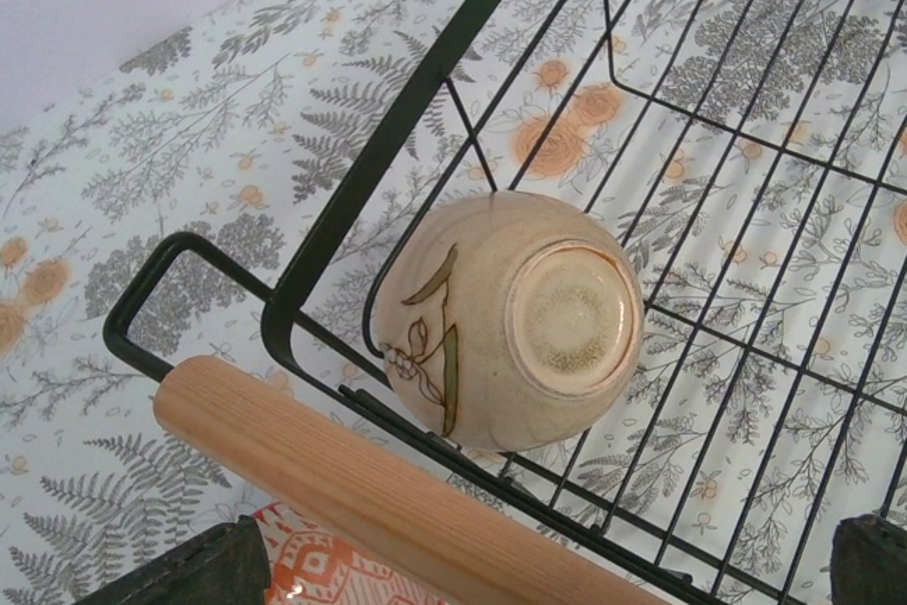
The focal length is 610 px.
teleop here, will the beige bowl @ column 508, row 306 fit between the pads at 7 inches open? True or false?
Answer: True.
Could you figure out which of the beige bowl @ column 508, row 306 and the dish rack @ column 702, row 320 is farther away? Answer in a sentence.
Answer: As for the beige bowl @ column 508, row 306 and the dish rack @ column 702, row 320, the farther away is the dish rack.
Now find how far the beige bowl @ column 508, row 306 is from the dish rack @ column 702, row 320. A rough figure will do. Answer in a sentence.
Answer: The distance of the dish rack @ column 702, row 320 from the beige bowl @ column 508, row 306 is about 6 inches.
